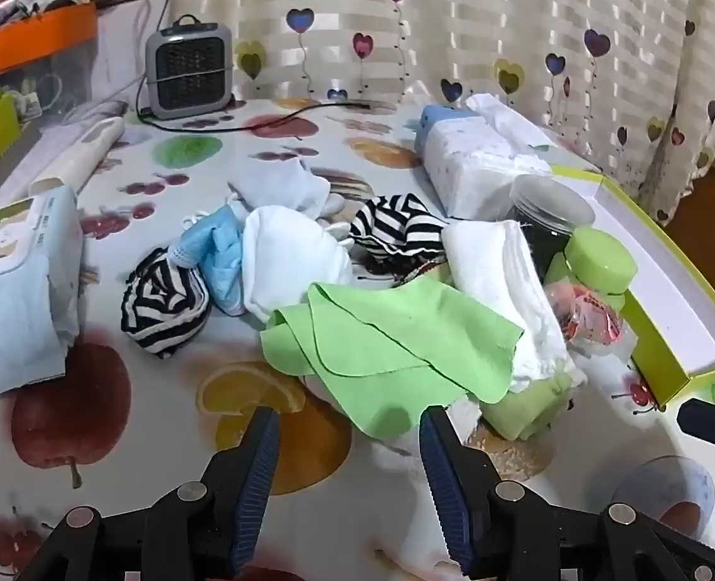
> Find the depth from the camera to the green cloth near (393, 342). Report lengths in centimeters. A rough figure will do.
About 15 cm from the camera.
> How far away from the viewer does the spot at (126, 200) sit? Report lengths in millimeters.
Depth: 305 mm.
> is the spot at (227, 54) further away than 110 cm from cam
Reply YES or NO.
NO
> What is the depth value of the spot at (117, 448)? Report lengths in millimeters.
Roughly 152 mm from the viewpoint.
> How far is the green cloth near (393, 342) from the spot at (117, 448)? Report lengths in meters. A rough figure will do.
Around 0.14 m, point to point.
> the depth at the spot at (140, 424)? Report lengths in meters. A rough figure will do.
0.16 m or so.
